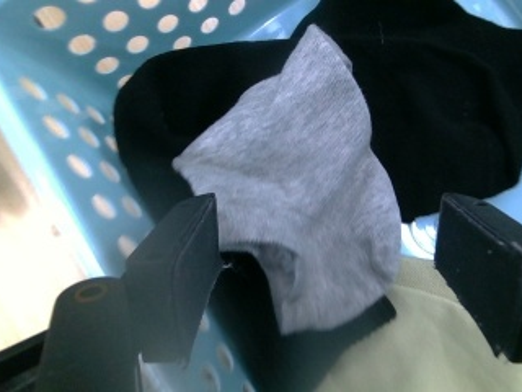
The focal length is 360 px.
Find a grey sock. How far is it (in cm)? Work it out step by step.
Pixel: (286, 164)
Opposite edges: (243, 96), (384, 291)
Apparent size = sqrt((384 - 243)^2 + (291 - 96)^2) = 241 px
Physical size ≈ 9.3 cm
Distance from the camera = focal length * physical size / apparent size = 360 * 9.3 / 241 = 13.9 cm
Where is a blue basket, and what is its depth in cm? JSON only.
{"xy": [51, 53], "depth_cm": 12.6}
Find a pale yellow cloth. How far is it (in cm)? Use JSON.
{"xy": [424, 355], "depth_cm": 15.6}
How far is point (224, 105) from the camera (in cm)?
15.7
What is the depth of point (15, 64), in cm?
11.1
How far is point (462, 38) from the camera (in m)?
0.160
